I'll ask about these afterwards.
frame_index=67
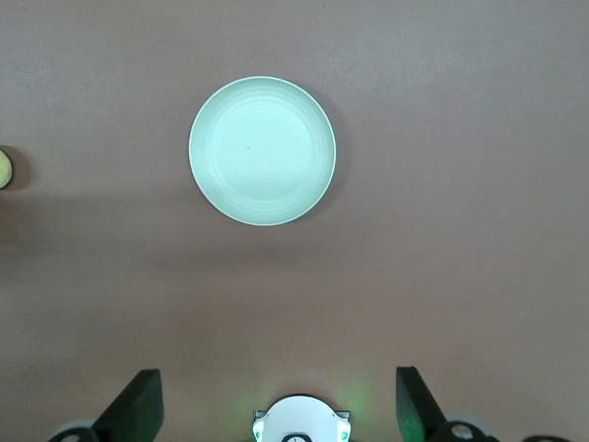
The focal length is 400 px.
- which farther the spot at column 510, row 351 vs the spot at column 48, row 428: The spot at column 48, row 428
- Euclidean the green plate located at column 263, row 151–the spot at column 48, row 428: 71.1 centimetres
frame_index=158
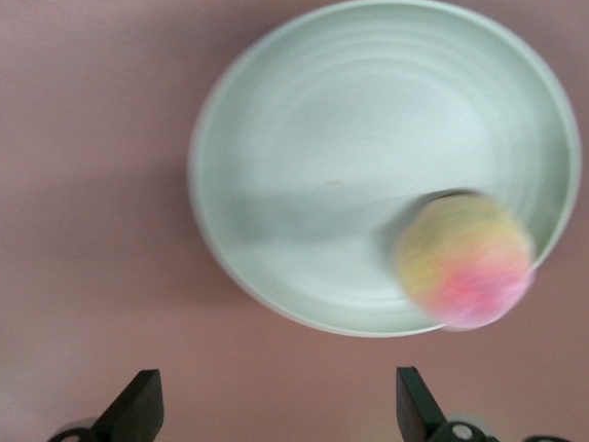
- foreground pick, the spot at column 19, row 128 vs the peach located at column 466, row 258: The peach located at column 466, row 258
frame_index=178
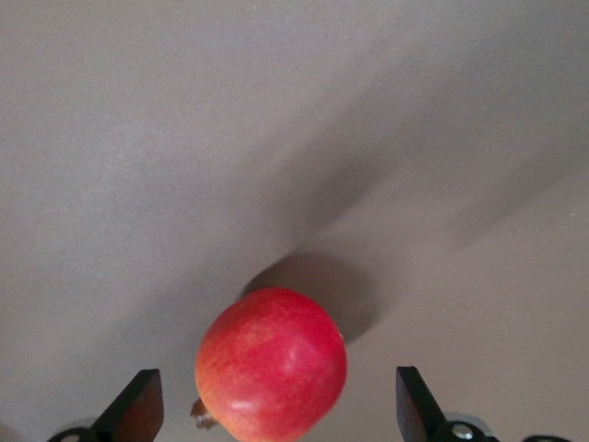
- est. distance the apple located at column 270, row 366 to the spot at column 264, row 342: 1.1 centimetres
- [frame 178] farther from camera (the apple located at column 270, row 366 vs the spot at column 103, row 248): The spot at column 103, row 248
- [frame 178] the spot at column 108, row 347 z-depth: 25.4 centimetres
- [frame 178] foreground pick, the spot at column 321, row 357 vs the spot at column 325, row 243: The spot at column 321, row 357
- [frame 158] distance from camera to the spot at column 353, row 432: 41.5 centimetres
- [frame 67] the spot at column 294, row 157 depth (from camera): 62.5 centimetres
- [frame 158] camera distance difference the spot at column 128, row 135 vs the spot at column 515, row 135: 4.9 centimetres
